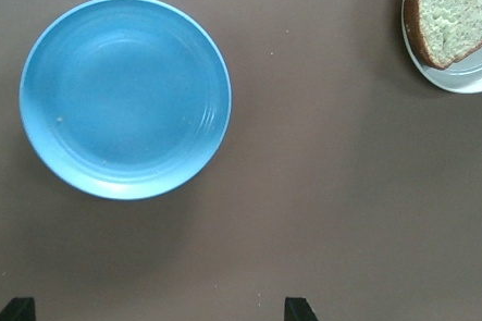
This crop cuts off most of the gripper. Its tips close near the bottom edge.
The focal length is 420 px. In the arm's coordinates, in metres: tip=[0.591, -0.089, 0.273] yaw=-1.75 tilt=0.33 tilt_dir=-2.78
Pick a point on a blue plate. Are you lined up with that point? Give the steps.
Blue plate: pixel (125, 86)
Going straight down, the gripper lands at: (128, 109)
Error right in the image: about -0.001 m
Error up in the image: about 0.024 m
Image right, in the arm's axes = (cos(yaw), sin(yaw)) = (cos(-1.75), sin(-1.75)) = (-0.178, -0.984)
Image up, in the arm's axes = (-sin(yaw), cos(yaw)) = (0.984, -0.178)
Move = error right * image right + error up * image up = -0.001 * (-0.178, -0.984) + 0.024 * (0.984, -0.178) = (0.024, -0.003) m
Goal = tip + move = (0.591, -0.089) + (0.024, -0.003) = (0.615, -0.092) m
Length of the move = sqrt(0.024^2 + (-0.003)^2) = 0.024 m
Lined up (within 0.02 m)? 0.024 >= 0.02, so no
